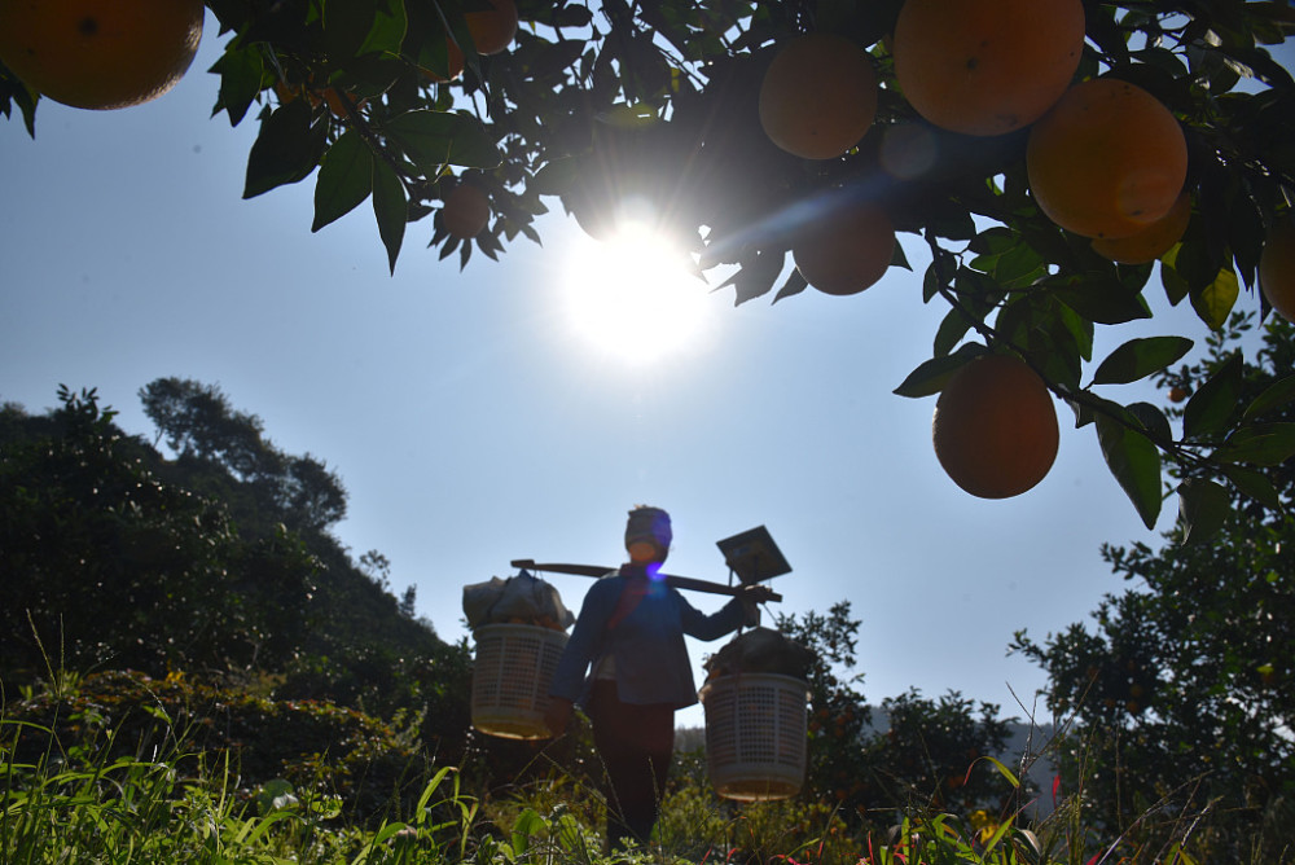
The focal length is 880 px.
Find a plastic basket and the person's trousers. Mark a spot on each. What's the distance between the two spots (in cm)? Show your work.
Plastic basket: pixel (755, 734), depth ≈ 367.1 cm
Person's trousers: pixel (631, 760), depth ≈ 390.0 cm
Gap across the image ≈ 55.9 cm
Depth gap = 390.0 - 367.1 = 22.9 cm
Total distance = sqrt(gap across the image^2 + depth gap^2) = sqrt(55.9^2 + 22.9^2) = 60.4 cm
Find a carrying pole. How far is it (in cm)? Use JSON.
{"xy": [664, 576], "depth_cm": 447.9}
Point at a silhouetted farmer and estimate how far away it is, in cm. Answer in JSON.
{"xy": [636, 672], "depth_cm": 398.5}
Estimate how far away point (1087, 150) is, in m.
1.449
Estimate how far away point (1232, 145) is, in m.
1.575
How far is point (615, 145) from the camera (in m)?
1.880
